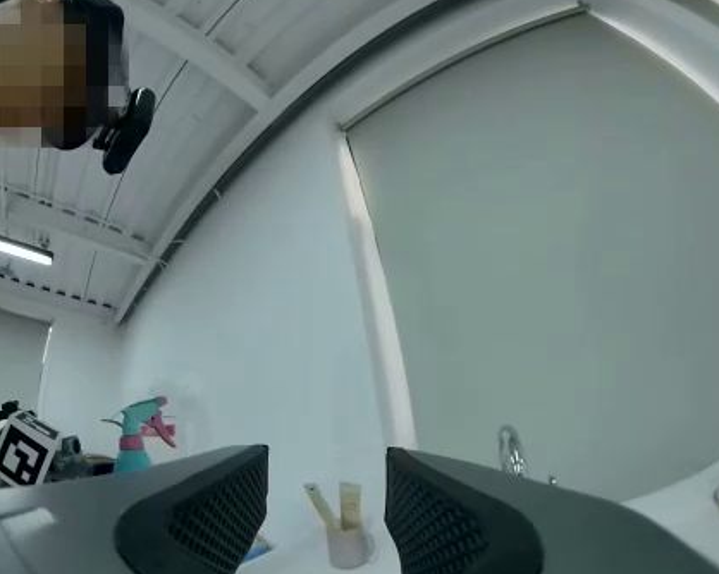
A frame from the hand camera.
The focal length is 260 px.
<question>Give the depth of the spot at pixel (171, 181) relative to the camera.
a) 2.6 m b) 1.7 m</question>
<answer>b</answer>
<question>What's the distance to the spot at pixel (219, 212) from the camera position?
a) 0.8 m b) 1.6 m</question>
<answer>b</answer>
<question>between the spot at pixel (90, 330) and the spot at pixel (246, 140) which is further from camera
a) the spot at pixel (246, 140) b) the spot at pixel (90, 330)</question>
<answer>b</answer>
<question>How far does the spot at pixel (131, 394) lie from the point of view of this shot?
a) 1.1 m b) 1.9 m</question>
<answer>b</answer>
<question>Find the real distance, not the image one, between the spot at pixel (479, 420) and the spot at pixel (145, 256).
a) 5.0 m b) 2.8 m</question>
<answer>b</answer>
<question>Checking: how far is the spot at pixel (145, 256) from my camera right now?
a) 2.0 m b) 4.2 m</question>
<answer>a</answer>
